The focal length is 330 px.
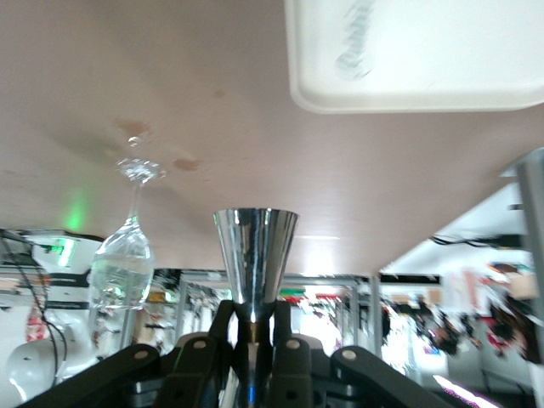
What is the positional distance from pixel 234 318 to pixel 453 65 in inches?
9.83

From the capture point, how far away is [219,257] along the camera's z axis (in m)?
1.25

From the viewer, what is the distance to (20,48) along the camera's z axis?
0.26 m

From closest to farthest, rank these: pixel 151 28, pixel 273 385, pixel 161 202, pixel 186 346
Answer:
pixel 273 385, pixel 186 346, pixel 151 28, pixel 161 202

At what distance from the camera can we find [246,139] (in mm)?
385

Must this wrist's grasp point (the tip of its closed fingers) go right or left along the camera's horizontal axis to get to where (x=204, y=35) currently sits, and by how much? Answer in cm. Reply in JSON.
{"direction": "left", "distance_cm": 4.1}

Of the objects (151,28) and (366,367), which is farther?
(151,28)

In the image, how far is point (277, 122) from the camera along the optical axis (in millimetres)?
348

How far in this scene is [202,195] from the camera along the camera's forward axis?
1.916 ft

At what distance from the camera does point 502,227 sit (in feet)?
2.26

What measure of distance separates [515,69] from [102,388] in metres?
0.33

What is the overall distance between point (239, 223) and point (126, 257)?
1.131ft

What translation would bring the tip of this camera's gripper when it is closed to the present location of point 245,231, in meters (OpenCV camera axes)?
(-0.002, -0.052, -0.021)

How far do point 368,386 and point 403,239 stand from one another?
2.607 feet

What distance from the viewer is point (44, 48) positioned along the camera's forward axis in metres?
0.26

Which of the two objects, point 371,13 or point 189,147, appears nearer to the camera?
point 371,13

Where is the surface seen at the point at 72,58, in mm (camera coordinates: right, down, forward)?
(-166, -123, 269)

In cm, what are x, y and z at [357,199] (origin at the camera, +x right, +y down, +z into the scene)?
(14.1, -1.4, 56.0)

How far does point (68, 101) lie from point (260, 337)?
317mm

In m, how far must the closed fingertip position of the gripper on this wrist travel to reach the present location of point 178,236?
0.80

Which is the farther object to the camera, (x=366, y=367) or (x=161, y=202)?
(x=161, y=202)

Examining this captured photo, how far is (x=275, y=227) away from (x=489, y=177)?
16.73 inches

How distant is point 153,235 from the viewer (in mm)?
914

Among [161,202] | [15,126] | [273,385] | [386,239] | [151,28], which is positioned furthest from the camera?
[386,239]

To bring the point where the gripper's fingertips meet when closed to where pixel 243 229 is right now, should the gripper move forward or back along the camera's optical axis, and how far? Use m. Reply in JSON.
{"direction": "back", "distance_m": 0.020}

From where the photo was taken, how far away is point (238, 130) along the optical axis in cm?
36.5

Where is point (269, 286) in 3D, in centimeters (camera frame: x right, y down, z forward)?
(-0.2, 3.5, 14.7)
